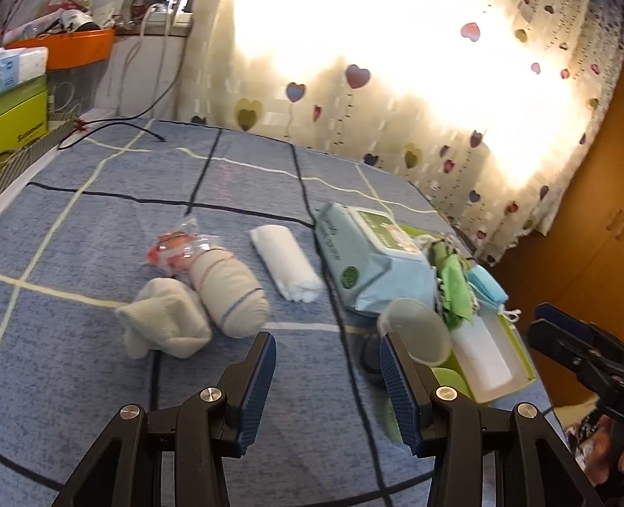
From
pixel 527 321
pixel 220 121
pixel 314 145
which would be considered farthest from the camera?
pixel 527 321

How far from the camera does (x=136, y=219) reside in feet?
0.902

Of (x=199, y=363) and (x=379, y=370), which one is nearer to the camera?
(x=199, y=363)

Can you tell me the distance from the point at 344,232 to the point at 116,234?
25.3 cm

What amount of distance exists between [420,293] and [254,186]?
0.930ft

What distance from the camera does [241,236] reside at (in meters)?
0.318

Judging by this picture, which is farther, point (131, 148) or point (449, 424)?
point (131, 148)

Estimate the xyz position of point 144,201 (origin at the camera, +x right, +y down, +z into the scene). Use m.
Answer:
(-0.206, -0.066, 0.301)

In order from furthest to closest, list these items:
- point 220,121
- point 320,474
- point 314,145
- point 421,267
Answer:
point 314,145 > point 220,121 > point 421,267 > point 320,474

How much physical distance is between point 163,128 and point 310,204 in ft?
1.149

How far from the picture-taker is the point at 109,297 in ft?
0.647

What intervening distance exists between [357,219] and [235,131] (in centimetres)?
38.9

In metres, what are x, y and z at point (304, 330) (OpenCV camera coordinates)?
(-0.007, 0.069, 0.250)

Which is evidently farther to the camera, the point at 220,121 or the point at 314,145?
the point at 314,145

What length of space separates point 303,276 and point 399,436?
0.169m

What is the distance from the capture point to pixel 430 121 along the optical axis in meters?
0.678

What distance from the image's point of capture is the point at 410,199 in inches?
24.13

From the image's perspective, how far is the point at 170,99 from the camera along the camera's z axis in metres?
0.497

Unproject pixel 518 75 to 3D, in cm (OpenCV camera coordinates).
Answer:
(65.5, -59.3, 59.3)

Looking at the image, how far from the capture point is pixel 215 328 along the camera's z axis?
217mm

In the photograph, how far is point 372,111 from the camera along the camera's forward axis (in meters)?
0.648

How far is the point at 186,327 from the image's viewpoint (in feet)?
0.597

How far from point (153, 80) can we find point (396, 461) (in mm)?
829
